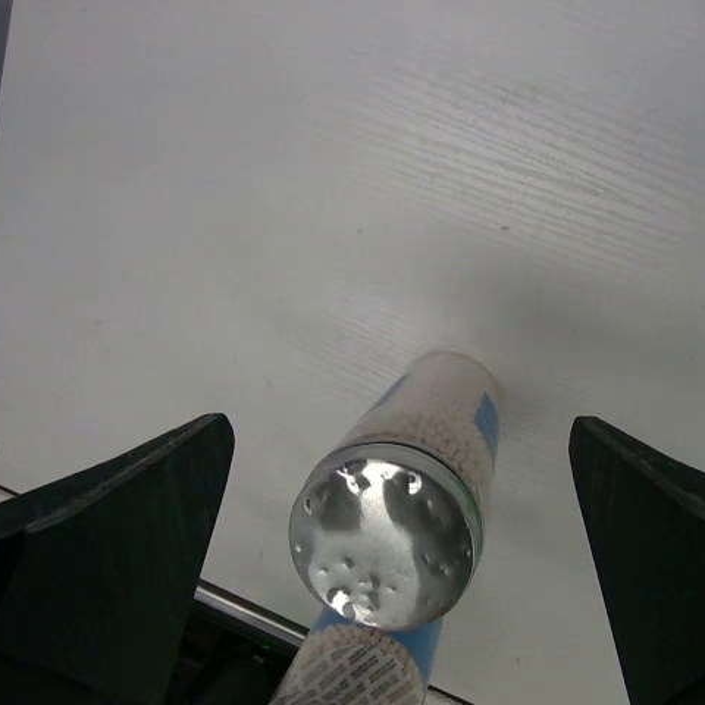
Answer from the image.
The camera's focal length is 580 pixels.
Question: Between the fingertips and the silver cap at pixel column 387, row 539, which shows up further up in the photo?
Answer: the fingertips

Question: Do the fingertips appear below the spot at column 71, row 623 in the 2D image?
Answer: no

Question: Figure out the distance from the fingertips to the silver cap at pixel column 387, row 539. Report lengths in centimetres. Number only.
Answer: 3.5

